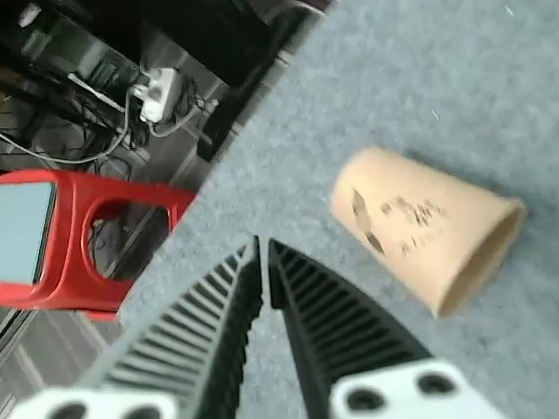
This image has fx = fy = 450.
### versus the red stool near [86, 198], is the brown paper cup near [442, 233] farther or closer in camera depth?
Closer.

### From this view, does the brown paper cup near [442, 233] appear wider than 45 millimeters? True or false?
True.

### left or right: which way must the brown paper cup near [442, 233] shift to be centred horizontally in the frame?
Left.

